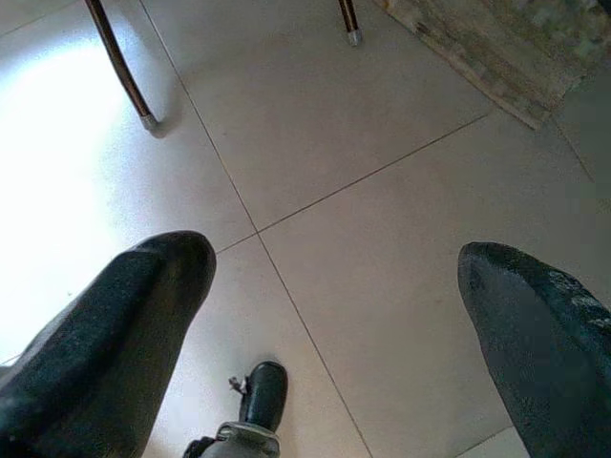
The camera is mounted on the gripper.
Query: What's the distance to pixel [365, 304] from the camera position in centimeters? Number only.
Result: 68.5
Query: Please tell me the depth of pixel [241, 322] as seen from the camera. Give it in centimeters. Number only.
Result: 67.4
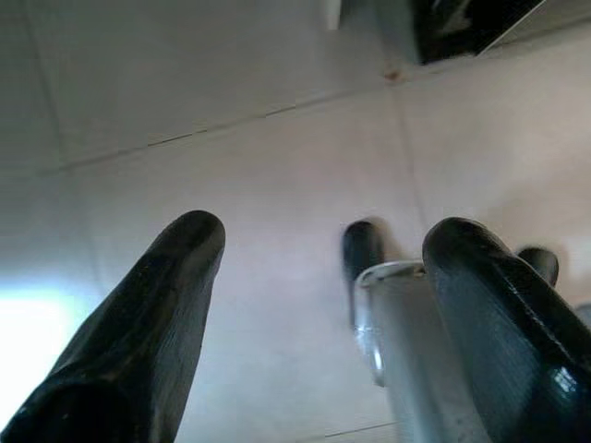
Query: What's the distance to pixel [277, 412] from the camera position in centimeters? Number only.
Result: 62.8
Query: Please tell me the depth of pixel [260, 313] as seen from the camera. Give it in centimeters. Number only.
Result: 60.9
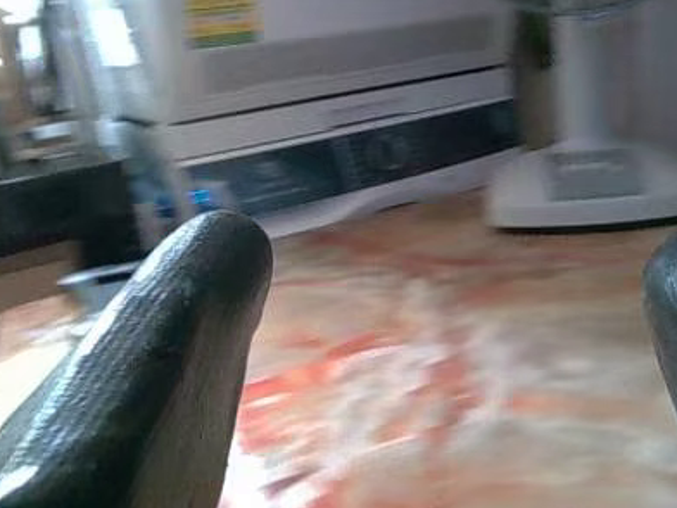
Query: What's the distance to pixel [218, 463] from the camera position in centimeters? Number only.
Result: 8.4
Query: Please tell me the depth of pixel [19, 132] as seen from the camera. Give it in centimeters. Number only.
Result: 101.8
